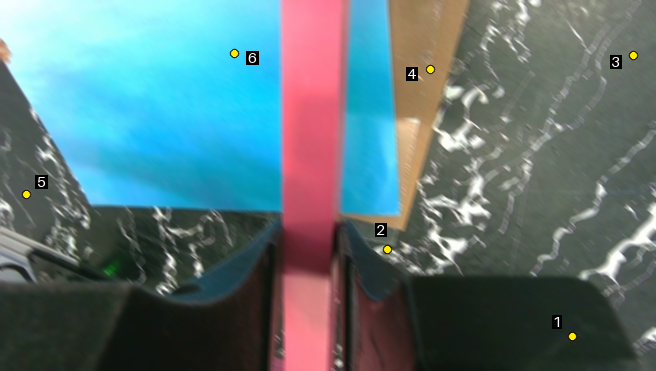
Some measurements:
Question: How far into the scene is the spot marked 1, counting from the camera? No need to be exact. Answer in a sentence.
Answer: In camera coordinates, the spot marked 1 has a depth of 30 mm.

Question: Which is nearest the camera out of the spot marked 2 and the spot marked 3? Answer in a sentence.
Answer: In the comparison between the spot marked 2 and the spot marked 3, the closer to the camera is the spot marked 3.

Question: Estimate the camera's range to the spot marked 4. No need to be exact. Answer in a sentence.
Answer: Measured from the camera, the spot marked 4 is 183 mm away.

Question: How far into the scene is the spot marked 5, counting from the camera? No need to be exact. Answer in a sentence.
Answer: The spot marked 5 appears at a camera distance of 363 mm.

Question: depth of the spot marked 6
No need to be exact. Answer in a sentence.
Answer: The distance between the lens and the spot marked 6 is 209 mm.

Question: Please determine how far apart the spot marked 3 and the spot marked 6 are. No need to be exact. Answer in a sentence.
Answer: In the real scene, the spot marked 3 and the spot marked 6 are separated by 212 mm, point to point.

